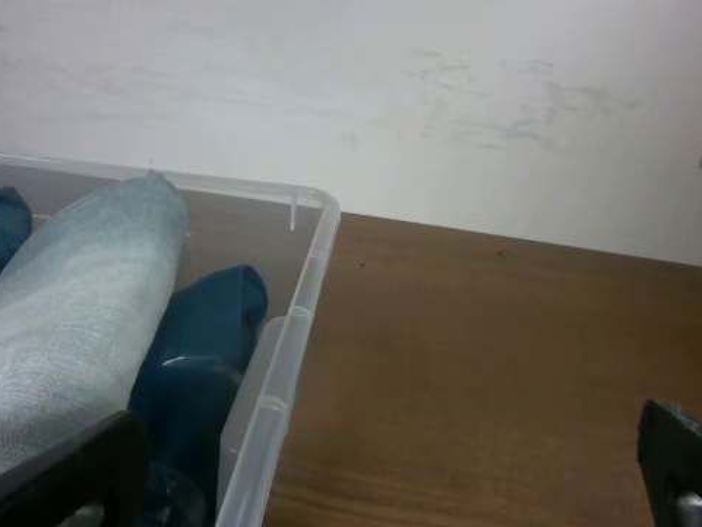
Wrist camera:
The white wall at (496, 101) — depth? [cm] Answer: 54.6
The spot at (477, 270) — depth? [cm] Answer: 53.6
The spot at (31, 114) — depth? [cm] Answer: 64.0
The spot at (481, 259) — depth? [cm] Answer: 55.9
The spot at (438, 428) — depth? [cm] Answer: 32.5
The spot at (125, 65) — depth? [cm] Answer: 59.3
